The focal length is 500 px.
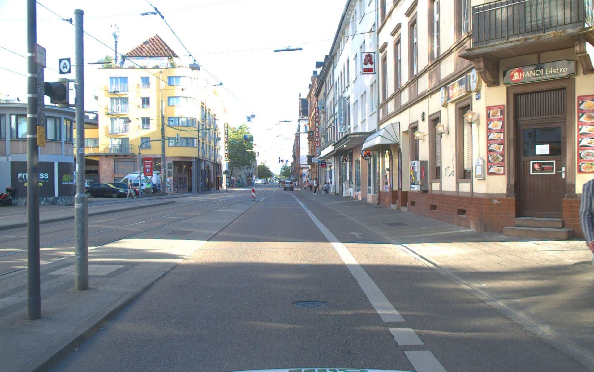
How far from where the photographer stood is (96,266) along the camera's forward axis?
8.75 meters

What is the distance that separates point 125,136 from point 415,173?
60.3m

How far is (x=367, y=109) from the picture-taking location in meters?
30.6

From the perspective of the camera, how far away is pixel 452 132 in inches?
603

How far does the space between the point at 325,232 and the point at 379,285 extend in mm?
7069

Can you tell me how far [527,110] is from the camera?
477 inches

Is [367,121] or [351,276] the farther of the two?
[367,121]

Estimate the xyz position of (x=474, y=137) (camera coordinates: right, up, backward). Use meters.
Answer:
(4.66, 1.16, -13.46)

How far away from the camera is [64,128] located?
119 ft

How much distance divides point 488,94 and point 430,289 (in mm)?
7173

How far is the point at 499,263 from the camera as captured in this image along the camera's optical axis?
878cm

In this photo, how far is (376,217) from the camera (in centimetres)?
1986

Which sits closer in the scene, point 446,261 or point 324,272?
point 324,272

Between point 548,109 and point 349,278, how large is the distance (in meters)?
7.15

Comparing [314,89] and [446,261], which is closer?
[446,261]

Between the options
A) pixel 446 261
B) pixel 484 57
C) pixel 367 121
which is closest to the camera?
pixel 446 261

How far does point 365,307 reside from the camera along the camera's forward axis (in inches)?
246

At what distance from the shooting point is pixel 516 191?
1215cm

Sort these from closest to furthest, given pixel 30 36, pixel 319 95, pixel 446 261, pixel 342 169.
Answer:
pixel 30 36, pixel 446 261, pixel 342 169, pixel 319 95

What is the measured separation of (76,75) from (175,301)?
3.06 meters

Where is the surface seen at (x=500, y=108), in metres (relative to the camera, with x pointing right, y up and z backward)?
(4.93, 1.76, -12.40)

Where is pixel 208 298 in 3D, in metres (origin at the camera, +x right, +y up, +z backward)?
(-1.23, -1.45, -6.58)

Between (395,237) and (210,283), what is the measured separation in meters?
6.73
